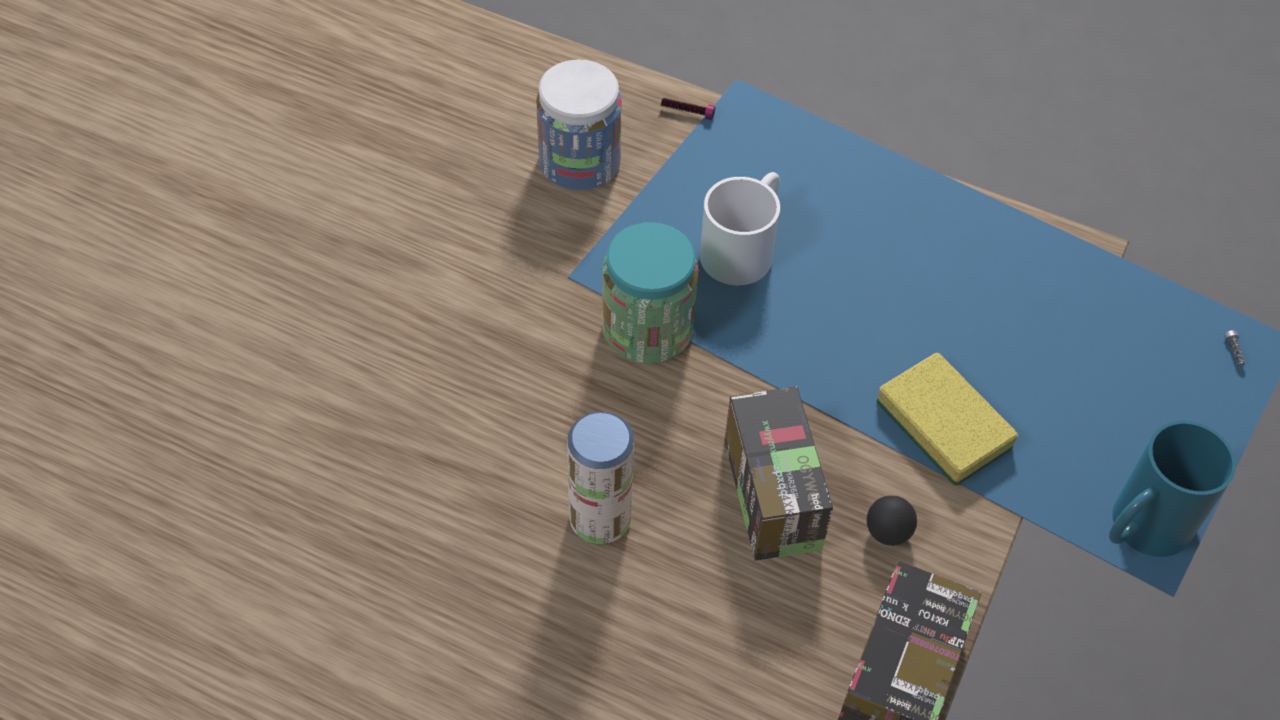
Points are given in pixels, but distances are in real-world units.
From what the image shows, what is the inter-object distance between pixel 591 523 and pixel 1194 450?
509 mm

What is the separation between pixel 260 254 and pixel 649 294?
40.6 cm

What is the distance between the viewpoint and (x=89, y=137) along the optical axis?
156.4cm

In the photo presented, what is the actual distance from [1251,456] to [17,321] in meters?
1.893

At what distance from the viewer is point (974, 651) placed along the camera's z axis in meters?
2.274

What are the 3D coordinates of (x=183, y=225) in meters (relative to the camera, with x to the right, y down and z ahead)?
(-0.445, -0.131, 1.501)

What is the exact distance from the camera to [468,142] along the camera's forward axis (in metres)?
1.572

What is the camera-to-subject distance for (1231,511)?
242.0cm

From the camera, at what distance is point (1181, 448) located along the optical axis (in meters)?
1.297

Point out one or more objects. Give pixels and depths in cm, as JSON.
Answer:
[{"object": "bolt", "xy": [690, 107], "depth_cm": 159.0}, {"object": "mug", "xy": [1165, 505], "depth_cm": 125.4}]

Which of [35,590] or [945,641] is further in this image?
[35,590]

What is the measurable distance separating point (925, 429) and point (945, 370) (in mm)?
68

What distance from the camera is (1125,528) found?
1.259 m

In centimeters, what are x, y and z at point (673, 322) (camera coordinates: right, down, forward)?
(3.0, -3.3, 137.0)

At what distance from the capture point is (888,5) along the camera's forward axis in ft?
10.051

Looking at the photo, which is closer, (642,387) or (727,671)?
(727,671)

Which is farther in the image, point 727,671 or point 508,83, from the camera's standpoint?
point 508,83

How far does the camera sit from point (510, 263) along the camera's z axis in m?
1.484
